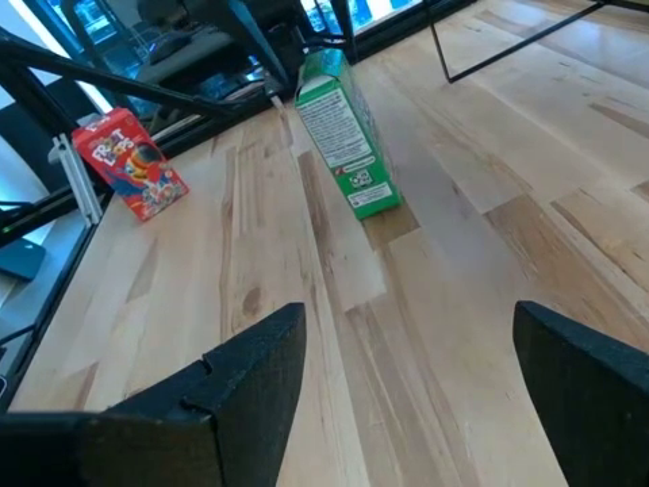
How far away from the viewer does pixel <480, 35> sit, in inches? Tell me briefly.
The z-distance from the camera to pixel <480, 35> is 22.4 in.
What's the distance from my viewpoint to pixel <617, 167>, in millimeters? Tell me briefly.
Pixel <617, 167> lies at roughly 294 mm from the camera.
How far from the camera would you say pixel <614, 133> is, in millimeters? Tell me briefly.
The z-distance from the camera to pixel <614, 133> is 320 mm.
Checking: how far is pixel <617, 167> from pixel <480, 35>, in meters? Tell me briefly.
The segment joining pixel <617, 167> and pixel <480, 35> has a length of 0.355 m.
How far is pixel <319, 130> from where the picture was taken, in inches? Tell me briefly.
The distance between the lens and pixel <319, 130> is 13.2 in.
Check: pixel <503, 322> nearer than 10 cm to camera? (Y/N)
N
